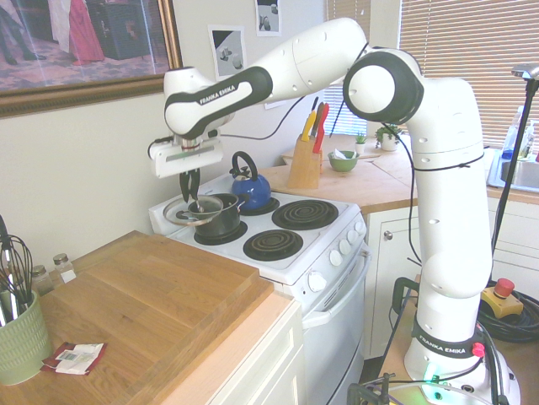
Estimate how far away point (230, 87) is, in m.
0.628
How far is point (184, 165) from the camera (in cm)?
87.2
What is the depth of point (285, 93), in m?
0.635
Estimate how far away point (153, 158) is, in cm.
81.2
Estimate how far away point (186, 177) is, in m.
0.899
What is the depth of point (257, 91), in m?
0.617
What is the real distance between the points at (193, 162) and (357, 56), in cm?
49.2
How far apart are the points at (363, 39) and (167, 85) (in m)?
0.441
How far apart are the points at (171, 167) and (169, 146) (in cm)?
5.3
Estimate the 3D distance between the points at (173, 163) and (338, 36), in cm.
49.1
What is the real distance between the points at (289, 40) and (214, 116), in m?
0.197
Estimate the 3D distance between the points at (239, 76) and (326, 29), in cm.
17.0
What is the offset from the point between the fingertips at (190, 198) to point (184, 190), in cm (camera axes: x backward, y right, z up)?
2.4, -1.3, 2.3
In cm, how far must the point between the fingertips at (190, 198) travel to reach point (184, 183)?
6.2
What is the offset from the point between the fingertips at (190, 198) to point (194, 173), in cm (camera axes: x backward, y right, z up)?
4.0, 1.8, 6.8
